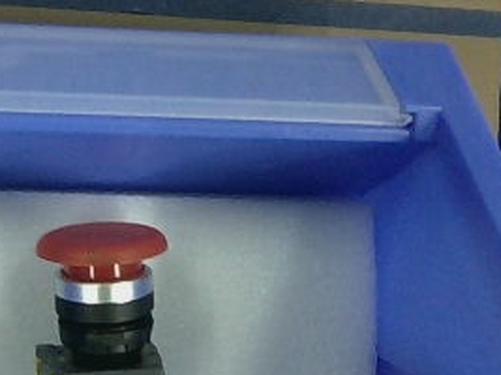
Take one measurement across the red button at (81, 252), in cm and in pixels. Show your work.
True span ≈ 3.7 cm
Edges: (36, 252), (162, 252)
Span in the image = 162 - 36 = 126 px
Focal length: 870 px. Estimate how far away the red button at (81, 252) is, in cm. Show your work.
Distance = focal length * true span / span in the image = 870 * 3.7 / 126 = 25.5 cm
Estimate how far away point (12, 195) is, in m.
0.274
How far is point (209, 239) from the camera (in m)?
0.281
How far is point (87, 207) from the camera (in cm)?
27.7
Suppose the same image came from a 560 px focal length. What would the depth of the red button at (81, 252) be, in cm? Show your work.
Distance = focal length * true span / span in the image = 560 * 3.7 / 126 = 16.4 cm
